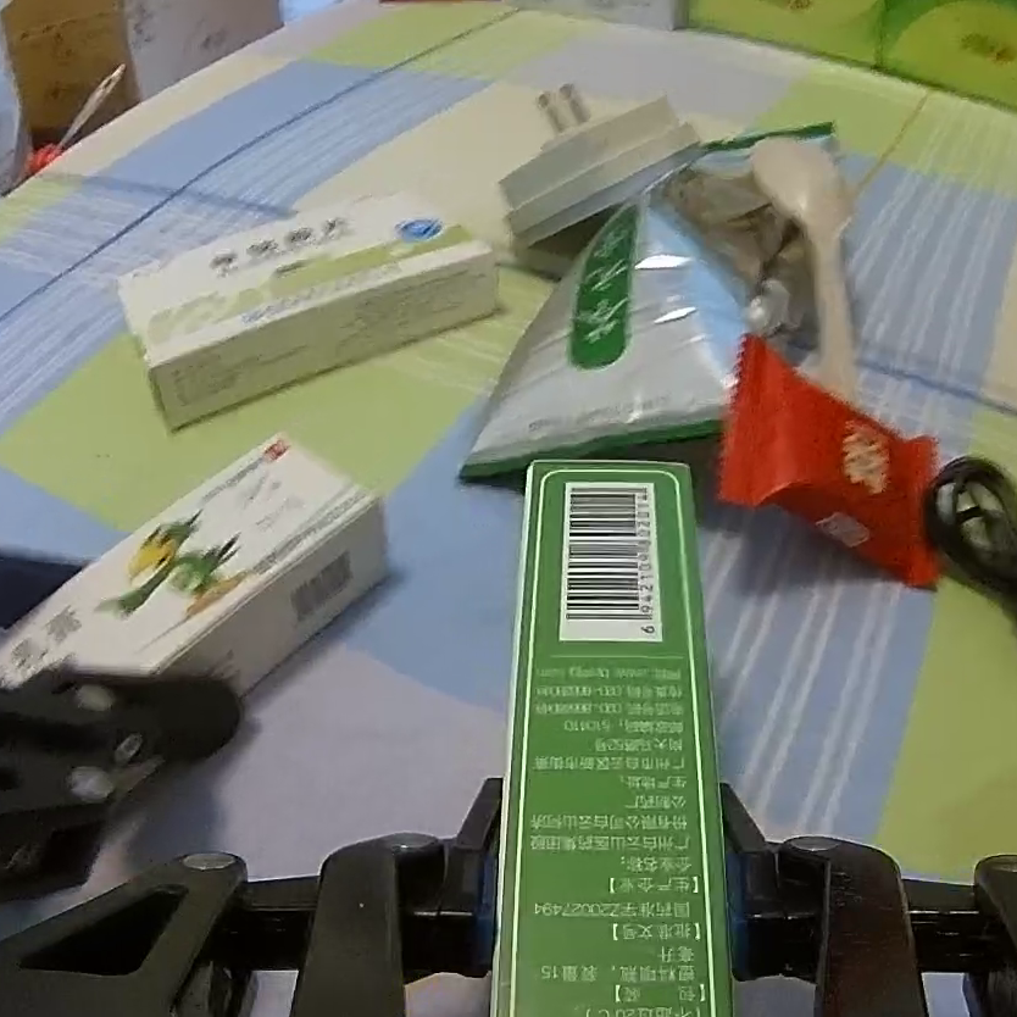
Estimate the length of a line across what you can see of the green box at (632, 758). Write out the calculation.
Actual size ≈ 2.6 cm
Edges: (509, 758), (715, 758)
Size in the image = 715 − 509 = 206 px
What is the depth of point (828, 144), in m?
0.312
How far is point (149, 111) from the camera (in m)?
0.449
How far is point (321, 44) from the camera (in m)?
0.509
